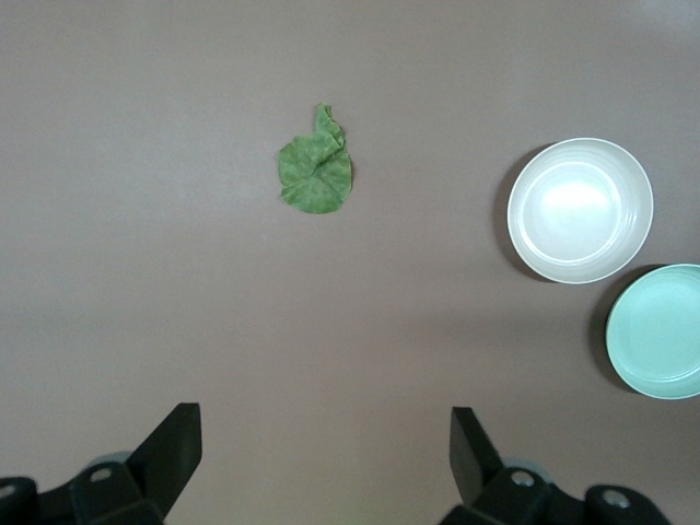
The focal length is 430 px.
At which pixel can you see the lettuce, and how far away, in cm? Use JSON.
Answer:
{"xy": [315, 173], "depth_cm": 58.9}

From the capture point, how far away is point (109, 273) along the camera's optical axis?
61.5cm

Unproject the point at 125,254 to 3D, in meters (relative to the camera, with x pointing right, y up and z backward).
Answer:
(-0.331, 0.019, -0.611)

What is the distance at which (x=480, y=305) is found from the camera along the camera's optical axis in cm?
61.7

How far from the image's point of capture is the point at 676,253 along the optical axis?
603 millimetres

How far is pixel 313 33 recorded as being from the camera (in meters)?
0.567

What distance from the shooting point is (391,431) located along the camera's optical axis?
0.645 meters

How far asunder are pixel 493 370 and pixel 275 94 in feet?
1.658

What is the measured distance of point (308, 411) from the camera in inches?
25.26

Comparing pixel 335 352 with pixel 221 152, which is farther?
pixel 335 352

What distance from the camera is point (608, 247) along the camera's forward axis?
59.3 centimetres

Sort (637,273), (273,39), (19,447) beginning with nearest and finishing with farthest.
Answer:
(273,39) < (637,273) < (19,447)

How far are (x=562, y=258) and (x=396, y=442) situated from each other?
1.202ft

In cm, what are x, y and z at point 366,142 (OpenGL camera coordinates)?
(1.9, 17.2, -58.7)

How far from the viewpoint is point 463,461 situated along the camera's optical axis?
0.132 m

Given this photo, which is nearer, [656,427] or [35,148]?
[35,148]

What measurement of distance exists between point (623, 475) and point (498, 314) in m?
0.330

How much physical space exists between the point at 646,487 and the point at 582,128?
55.7cm
